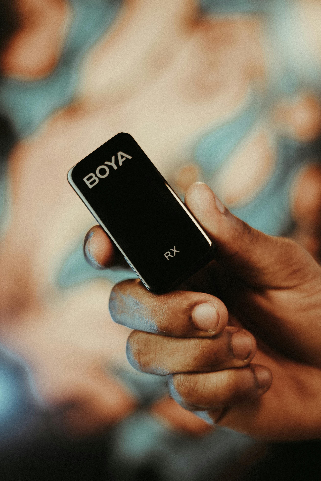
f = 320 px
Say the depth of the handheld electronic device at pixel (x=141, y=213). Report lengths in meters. It's 0.114 m away.
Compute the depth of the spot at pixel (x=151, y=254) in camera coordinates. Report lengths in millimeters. About 113 mm.
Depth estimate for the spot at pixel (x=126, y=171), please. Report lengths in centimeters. Around 11.5 cm.
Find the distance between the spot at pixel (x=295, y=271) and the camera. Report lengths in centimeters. About 14.2 cm from the camera.
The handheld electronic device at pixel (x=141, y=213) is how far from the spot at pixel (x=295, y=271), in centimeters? About 7.5 cm, straight-line.
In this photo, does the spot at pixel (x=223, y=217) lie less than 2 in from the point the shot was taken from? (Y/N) N
